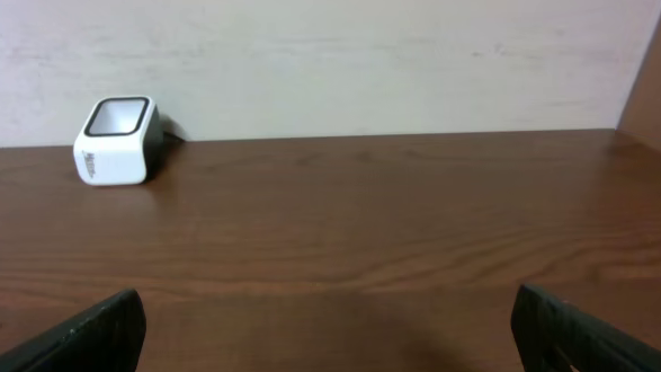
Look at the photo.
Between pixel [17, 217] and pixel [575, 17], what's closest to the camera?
The nearer one is pixel [17, 217].

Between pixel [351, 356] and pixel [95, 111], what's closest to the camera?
The nearer one is pixel [351, 356].

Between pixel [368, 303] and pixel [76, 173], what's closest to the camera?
The nearer one is pixel [368, 303].

